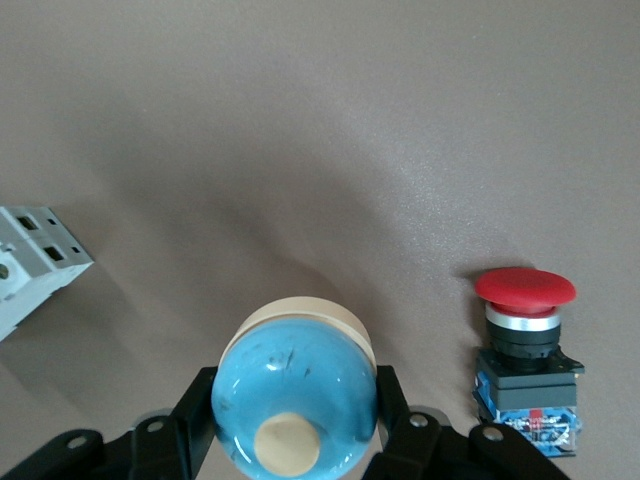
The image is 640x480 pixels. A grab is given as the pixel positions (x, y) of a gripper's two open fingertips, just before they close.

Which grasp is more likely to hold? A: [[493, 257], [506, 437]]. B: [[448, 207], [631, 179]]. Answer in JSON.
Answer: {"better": "A", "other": "misses"}

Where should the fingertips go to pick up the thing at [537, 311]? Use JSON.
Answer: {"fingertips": [[449, 356], [581, 347]]}

